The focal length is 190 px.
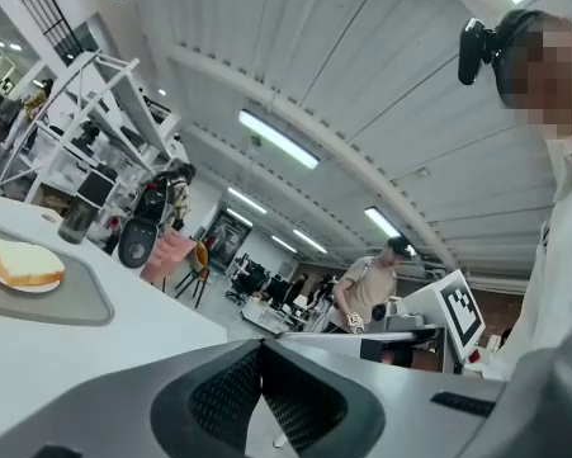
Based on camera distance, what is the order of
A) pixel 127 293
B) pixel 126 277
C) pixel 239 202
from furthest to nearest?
1. pixel 239 202
2. pixel 126 277
3. pixel 127 293

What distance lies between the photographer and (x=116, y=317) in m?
0.26

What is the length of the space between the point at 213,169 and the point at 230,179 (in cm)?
56.4

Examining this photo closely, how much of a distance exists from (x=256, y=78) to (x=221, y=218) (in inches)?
127.27

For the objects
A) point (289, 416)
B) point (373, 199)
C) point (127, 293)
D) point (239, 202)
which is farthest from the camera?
point (239, 202)

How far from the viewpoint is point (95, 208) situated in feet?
1.30

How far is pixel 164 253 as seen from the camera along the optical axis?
1.97 metres

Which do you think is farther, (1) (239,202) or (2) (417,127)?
(1) (239,202)

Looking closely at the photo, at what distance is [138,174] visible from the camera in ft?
9.06

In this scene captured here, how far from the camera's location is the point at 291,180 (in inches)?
153.54

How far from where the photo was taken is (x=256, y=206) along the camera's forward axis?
4.56 metres

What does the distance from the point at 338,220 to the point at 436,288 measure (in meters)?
4.26

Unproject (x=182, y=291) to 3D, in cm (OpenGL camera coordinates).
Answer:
(-150.9, -90.4, -245.8)

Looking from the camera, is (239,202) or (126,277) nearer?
(126,277)

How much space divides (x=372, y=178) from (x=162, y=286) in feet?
10.10

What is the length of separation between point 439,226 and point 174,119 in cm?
485.4

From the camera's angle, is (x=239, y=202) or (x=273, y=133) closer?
(x=273, y=133)

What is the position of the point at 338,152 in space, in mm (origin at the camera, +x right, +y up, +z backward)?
(644, 931, -2281)

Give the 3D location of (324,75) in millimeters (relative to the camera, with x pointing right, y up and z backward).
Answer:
(408, 1517, -1647)

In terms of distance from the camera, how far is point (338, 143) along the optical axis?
7.400 ft

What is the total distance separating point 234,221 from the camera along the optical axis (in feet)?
14.99

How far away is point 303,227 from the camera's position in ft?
15.91

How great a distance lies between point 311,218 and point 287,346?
4.50m
